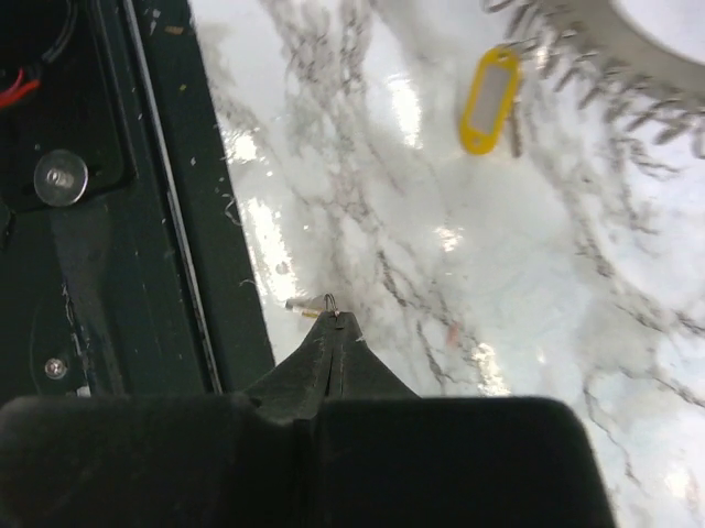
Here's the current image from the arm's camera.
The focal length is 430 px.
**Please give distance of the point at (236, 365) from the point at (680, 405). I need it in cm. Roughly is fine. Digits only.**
22

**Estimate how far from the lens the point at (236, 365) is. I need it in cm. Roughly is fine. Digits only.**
23

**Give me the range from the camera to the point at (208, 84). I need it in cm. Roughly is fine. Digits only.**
23

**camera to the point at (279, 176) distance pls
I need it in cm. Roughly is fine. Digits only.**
23

